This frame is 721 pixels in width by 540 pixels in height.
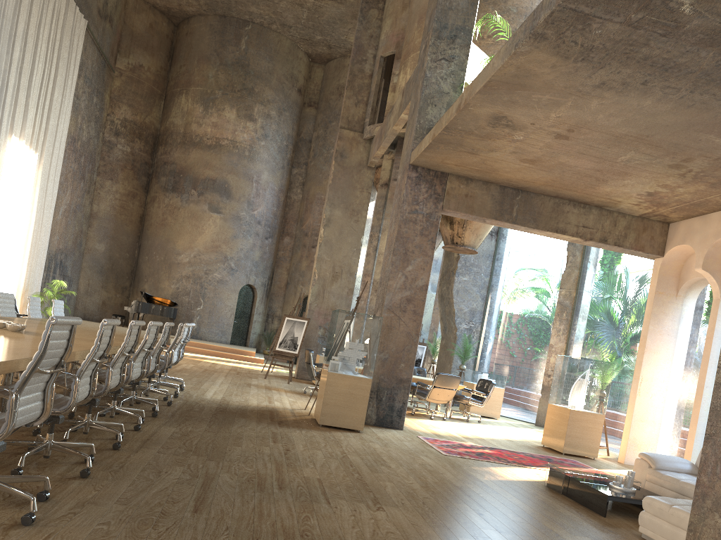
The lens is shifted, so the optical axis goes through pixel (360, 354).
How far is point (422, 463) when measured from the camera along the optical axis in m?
6.66

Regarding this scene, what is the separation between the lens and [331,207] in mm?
15765

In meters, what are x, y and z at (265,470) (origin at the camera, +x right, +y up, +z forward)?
(-0.77, -0.95, 5.01)

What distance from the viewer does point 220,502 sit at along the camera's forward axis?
3.92 meters

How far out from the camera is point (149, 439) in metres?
5.41

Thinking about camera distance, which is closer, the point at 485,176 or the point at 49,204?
the point at 485,176

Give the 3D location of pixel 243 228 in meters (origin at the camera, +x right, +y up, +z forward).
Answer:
(-4.17, 4.44, 22.02)

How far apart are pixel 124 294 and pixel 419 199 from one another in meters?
16.6

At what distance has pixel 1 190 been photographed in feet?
45.1

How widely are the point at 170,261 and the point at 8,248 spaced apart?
7.14 metres

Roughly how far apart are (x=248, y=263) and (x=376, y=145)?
885 cm

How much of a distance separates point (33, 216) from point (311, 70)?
12.7 m

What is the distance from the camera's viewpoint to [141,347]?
18.5 feet

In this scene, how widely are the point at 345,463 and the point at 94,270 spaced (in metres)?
18.4

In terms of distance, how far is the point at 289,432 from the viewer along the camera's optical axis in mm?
7123

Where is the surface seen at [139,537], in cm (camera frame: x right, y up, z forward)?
(-110, -92, 308)

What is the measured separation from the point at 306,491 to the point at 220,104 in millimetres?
19953

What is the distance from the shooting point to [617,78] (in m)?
5.46

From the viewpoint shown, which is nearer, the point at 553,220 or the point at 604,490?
the point at 604,490

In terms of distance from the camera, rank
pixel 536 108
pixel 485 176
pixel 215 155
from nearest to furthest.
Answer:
pixel 536 108 → pixel 485 176 → pixel 215 155

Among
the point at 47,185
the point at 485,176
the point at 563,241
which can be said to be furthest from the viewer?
the point at 563,241

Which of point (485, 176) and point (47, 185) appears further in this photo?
point (47, 185)

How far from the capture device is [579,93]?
5.88 meters
